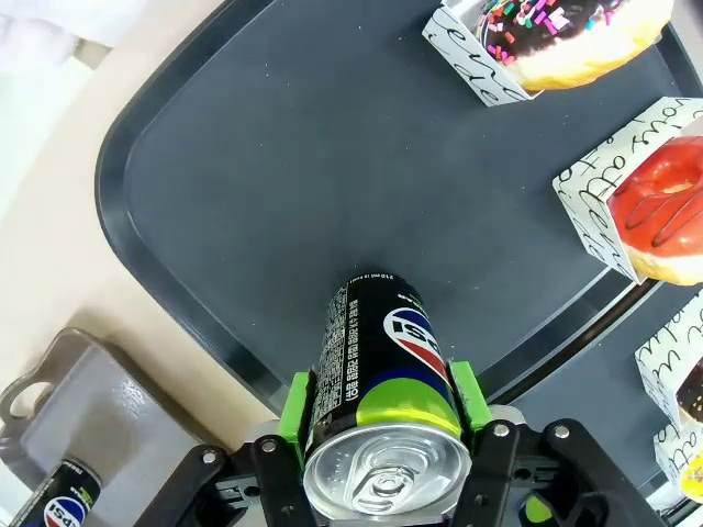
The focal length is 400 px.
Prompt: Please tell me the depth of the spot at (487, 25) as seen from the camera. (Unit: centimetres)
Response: 11.8

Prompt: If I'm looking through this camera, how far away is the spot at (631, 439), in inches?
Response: 10.7

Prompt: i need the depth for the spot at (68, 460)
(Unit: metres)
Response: 0.271

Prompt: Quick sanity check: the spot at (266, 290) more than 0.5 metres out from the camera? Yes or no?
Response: No.

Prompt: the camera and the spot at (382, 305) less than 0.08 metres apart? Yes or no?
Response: No.

